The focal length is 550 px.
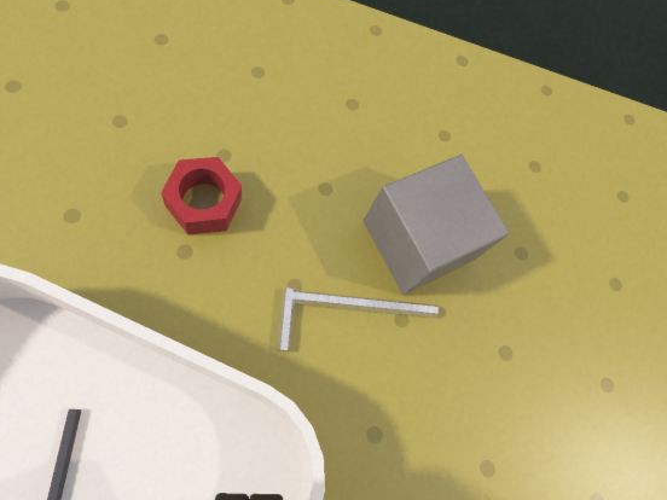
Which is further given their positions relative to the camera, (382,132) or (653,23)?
(653,23)

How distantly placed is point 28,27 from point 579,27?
64.0 cm

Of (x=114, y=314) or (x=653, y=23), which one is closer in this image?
(x=114, y=314)

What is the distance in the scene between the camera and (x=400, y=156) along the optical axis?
238mm

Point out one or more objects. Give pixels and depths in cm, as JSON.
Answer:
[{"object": "hex key", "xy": [341, 302], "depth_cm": 20.8}, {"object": "cube", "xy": [433, 224], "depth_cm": 19.1}, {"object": "nut", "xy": [192, 178], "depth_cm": 21.2}]

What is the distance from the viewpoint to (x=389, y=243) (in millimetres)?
208

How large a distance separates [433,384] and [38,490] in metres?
0.138

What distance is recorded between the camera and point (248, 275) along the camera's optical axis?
0.211 metres

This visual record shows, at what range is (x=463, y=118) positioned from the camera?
0.250 metres

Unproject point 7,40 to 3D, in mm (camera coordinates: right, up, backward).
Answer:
(-135, 87, -225)

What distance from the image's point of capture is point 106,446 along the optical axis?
18.2 cm

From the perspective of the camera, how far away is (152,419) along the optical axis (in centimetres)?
18.7

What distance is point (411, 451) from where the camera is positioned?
20.0cm

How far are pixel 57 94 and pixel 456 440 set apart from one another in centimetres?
20.7

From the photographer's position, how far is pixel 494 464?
20.3cm

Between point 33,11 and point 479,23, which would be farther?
point 479,23

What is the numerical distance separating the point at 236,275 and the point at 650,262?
0.595ft

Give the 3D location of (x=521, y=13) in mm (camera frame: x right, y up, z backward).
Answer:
(234, 294, -670)
